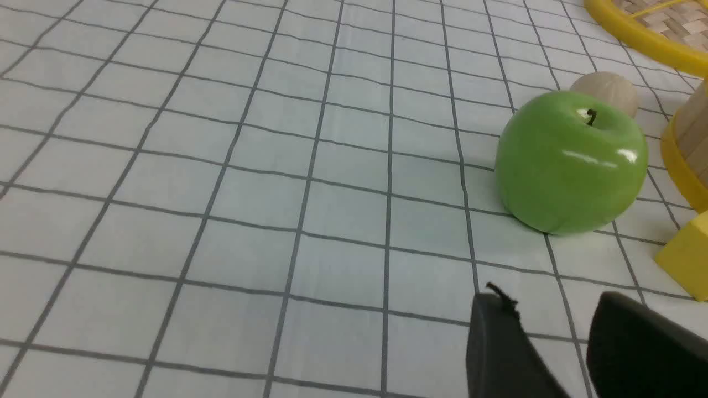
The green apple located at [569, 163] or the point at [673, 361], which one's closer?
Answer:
point at [673, 361]
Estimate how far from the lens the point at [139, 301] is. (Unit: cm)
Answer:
21.6
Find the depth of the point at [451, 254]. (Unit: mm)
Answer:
270
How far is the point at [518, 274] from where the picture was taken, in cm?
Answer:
27.0
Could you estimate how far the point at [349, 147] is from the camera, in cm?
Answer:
31.5
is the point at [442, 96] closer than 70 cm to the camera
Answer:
Yes
